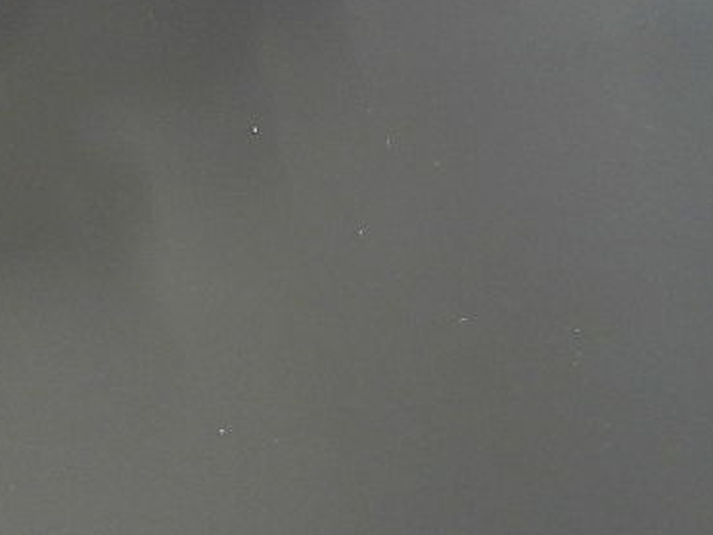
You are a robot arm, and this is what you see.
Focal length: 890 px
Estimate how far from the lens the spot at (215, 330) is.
Approximately 393 mm.
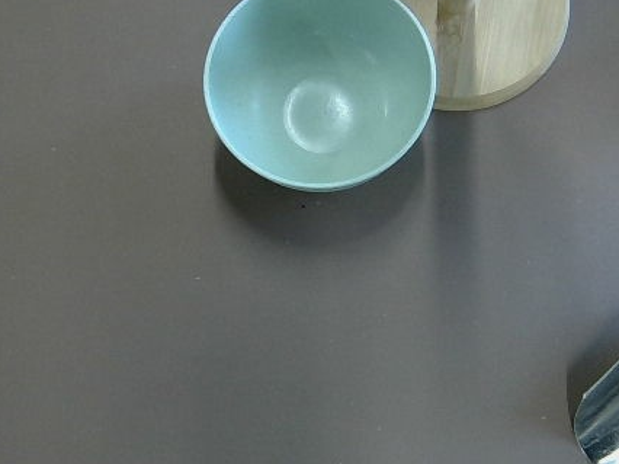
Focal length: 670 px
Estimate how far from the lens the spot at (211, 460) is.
Approximately 404 mm.
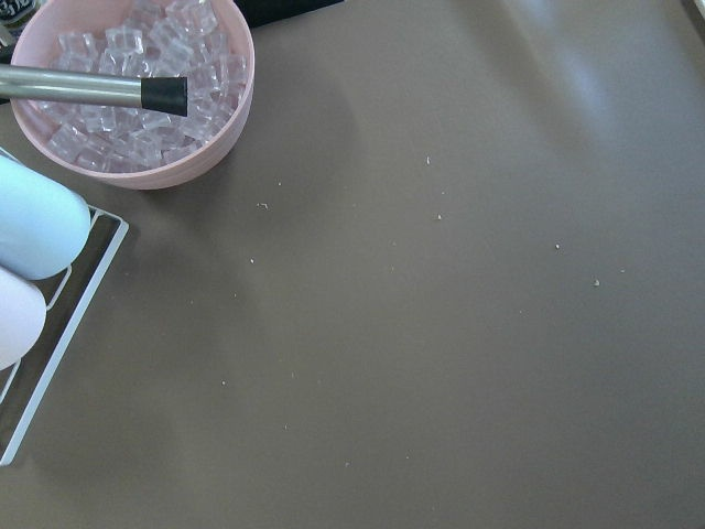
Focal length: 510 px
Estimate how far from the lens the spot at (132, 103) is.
Approximately 411 mm.
